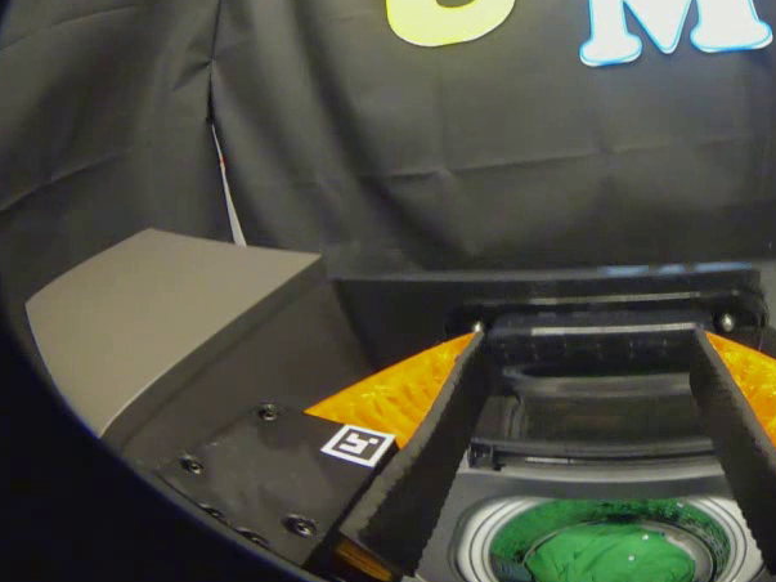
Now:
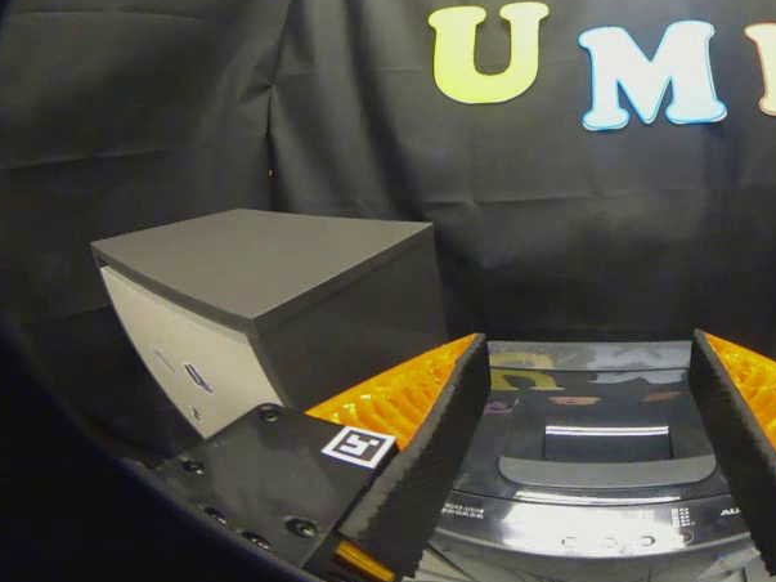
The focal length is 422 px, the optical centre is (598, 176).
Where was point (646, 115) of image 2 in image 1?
[665, 42]
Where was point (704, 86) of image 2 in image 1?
[739, 2]
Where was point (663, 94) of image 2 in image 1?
[685, 15]
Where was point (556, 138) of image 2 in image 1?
[547, 80]
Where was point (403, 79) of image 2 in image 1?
[352, 28]
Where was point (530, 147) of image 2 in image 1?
[514, 94]
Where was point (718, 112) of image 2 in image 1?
[761, 35]
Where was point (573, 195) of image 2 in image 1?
[574, 155]
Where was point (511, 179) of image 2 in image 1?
[493, 139]
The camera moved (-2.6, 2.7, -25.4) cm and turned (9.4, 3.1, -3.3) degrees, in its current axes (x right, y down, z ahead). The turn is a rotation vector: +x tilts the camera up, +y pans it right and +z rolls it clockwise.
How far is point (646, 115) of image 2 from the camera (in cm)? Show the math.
Same point in image 1: (665, 42)
Lens distortion: too large to triangulate
Estimated depth ~ 102.5 cm
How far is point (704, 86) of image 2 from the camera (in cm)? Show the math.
Same point in image 1: (739, 2)
Lens distortion: too large to triangulate
Estimated depth ~ 101.9 cm
